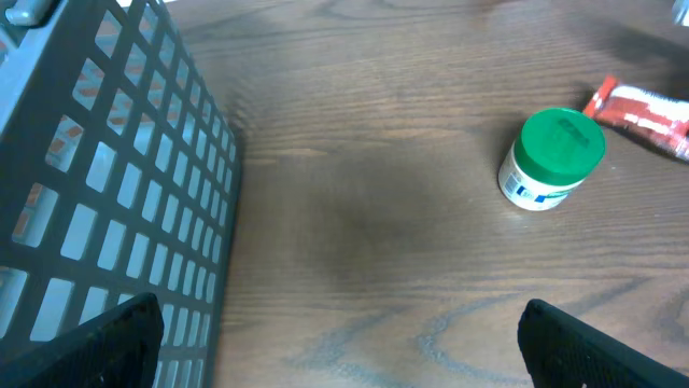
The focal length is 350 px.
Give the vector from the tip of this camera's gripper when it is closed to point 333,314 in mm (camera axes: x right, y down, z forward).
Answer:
(-13, 83, 245)

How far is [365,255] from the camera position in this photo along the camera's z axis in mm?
360

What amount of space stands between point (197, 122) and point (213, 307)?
0.555 ft

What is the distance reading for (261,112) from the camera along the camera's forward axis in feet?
1.49

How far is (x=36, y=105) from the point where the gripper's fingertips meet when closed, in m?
0.15

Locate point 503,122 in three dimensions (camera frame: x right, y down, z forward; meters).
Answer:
(0.179, -0.083, 0.401)

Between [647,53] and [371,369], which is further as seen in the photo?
[647,53]

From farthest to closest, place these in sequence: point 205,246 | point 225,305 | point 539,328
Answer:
point 225,305
point 205,246
point 539,328

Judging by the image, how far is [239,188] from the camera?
0.41 meters

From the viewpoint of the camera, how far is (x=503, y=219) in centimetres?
35.6

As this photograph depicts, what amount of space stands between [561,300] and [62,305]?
36.8cm

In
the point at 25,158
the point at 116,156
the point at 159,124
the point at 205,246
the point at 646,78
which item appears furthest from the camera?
the point at 646,78

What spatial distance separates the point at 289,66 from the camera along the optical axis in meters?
0.48

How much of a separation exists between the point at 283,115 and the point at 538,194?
30.5 centimetres

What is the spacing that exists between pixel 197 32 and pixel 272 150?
10.48 inches

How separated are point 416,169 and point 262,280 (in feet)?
0.67

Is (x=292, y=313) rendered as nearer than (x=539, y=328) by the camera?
No

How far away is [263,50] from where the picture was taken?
0.50 meters

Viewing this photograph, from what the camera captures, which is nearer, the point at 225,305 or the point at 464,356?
the point at 464,356

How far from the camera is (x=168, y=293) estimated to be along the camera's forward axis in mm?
242

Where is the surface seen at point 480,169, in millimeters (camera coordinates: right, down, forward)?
(145, -27, 381)

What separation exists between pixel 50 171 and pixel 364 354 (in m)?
0.27

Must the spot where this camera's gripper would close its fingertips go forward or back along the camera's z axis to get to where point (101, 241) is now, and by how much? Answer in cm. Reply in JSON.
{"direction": "forward", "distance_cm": 8.5}

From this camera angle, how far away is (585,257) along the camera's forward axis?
1.083 feet

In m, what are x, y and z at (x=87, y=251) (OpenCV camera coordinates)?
(-0.129, 0.028, 0.171)

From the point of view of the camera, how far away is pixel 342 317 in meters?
0.34

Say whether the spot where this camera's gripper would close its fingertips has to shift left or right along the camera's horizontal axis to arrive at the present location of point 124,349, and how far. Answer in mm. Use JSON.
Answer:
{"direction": "left", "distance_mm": 42}
